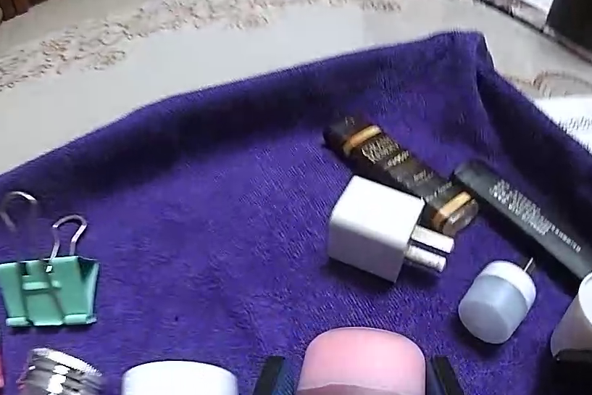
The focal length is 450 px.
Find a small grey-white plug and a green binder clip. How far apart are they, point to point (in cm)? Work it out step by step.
Small grey-white plug: at (498, 299), depth ≈ 14.6 cm
Green binder clip: at (49, 293), depth ≈ 14.0 cm
Difference in the image plane ≈ 16.5 cm
Depth difference = 14.6 - 14.0 = 0.6 cm
Distance = √(difference in the image plane² + depth difference²) = √(16.5² + 0.6²) = 16.5 cm
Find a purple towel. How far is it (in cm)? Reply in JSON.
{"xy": [218, 203], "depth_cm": 18.5}
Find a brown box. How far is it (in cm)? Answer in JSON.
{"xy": [401, 169], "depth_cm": 19.2}
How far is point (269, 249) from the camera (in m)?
0.174
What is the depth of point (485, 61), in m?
0.214
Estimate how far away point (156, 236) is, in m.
0.173
